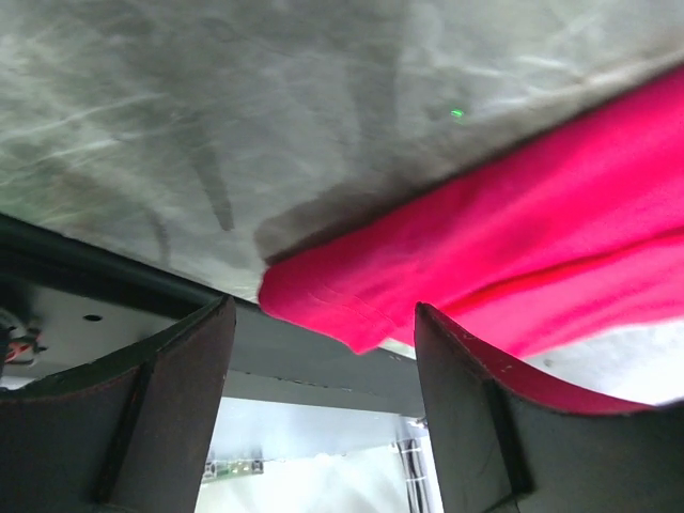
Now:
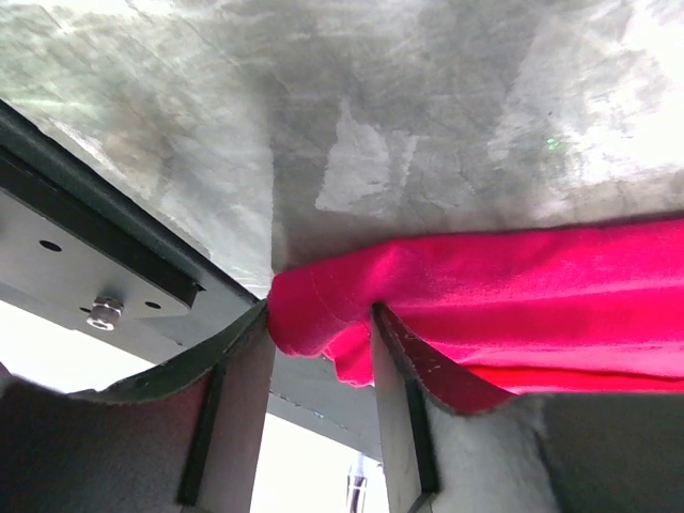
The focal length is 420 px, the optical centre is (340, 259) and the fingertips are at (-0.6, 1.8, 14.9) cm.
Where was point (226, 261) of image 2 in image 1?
[227, 284]
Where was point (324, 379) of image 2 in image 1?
[340, 356]
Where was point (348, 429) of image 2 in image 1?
[378, 394]
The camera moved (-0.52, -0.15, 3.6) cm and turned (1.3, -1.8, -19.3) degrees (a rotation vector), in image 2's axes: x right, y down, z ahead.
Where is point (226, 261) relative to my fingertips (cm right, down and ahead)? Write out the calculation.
Match in image 1: (227, 284)
Lens distortion: small
With the camera's turn undone = (227, 284) rotated by (-1.3, 1.8, 19.3) degrees = (237, 257)
Shift in x = 237 - 226 = 11 px
Pixels from centre = 237 - 340 = -103 px
Depth = (focal length * move right - pixels from centre * move ahead) / shift = (420 * (-0.52) - (-103) * 3.6) / 11 = (-218.4 - (-370.8)) / 11 = 152.4 / 11 = 13.9 cm
Right of the camera = (x - centre x) * depth / focal length = (226 - 340) * 13.9 / 420 = -3.8 cm
Down from the camera = (y - centre y) * depth / focal length = (261 - 259) * 13.9 / 420 = 0.1 cm
Offset = (right, down, depth) - fingertips = (-3.8, 0.1, 13.9) - (-0.6, 1.8, 14.9) = (-3.2, -1.7, -1.0) cm
Between the fingers? no
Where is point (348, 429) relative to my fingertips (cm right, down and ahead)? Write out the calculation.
Match in image 1: (378, 394)
Lens distortion: small
With the camera's turn undone = (378, 394) rotated by (-1.3, 1.8, 19.3) degrees = (343, 412)
Shift in y = 412 - 429 = -17 px
Pixels from centre = 412 - 259 = 153 px
Depth = (focal length * move down - pixels from centre * move ahead) / shift = (420 * (-0.15) - 153 * 3.6) / (-17) = (-63 - 550.8) / (-17) = -613.8 / (-17) = 36.1 cm
Right of the camera = (x - centre x) * depth / focal length = (348 - 340) * 36.1 / 420 = 0.7 cm
Down from the camera = (y - centre y) * depth / focal length = (429 - 259) * 36.1 / 420 = 14.6 cm
Offset = (right, down, depth) - fingertips = (0.7, 14.6, 36.1) - (-0.6, 1.8, 14.9) = (1.3, 12.8, 21.2) cm
Between the fingers? no
